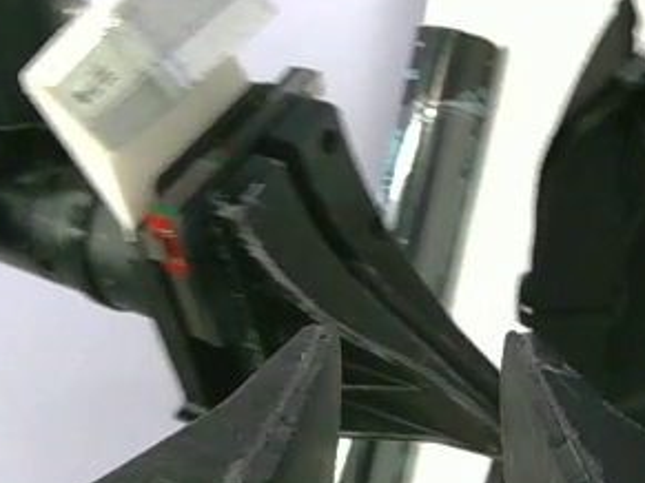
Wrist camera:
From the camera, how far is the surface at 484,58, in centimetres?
~75.6 cm

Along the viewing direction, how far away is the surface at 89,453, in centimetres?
~84.4 cm

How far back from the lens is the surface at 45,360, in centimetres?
~82.8 cm

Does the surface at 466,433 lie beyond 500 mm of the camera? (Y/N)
N

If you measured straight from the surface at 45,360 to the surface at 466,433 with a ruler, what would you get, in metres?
~0.608 m

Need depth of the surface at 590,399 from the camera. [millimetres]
~107 mm

